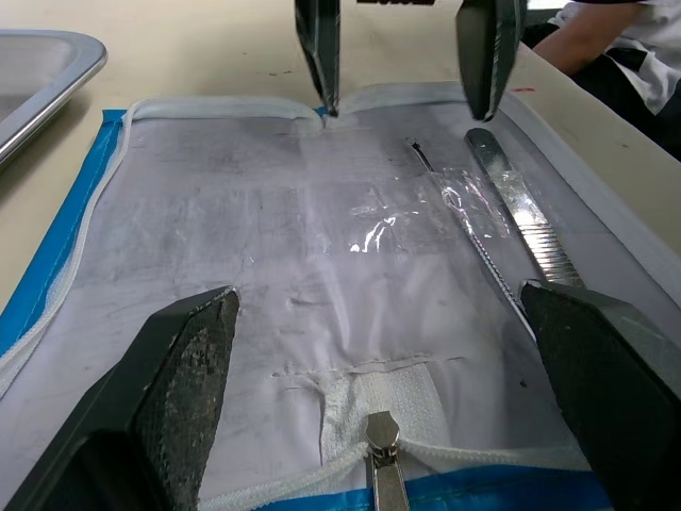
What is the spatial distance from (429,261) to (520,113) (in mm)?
99

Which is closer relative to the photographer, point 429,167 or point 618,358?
point 618,358

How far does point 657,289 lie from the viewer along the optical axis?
0.105m

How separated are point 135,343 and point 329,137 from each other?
0.115m

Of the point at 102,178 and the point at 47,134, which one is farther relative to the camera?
the point at 47,134

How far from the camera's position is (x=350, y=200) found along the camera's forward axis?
0.438 ft

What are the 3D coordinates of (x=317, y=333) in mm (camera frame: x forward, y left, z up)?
(99, 6, -19)

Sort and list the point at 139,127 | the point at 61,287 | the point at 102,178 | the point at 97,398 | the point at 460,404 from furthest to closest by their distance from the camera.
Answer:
the point at 139,127 > the point at 102,178 > the point at 61,287 > the point at 460,404 > the point at 97,398

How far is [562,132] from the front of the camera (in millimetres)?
171

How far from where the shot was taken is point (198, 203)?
13.3 cm

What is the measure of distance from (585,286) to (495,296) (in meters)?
0.024

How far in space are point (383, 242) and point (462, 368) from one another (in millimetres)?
43

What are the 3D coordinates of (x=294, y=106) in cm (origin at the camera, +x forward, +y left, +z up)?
(17.6, 2.0, 6.1)

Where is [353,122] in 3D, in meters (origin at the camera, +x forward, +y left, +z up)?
(0.170, -0.005, 0.052)

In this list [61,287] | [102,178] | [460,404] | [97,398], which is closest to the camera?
[97,398]

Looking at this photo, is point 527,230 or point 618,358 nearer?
point 618,358

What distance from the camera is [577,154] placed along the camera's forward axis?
149mm

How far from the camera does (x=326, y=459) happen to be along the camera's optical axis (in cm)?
7.9

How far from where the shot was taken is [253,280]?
0.363 ft

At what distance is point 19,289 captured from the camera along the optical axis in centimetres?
10.9

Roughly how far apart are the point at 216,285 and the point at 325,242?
0.105 ft

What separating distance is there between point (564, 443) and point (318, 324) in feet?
0.184

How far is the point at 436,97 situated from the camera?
0.611 feet
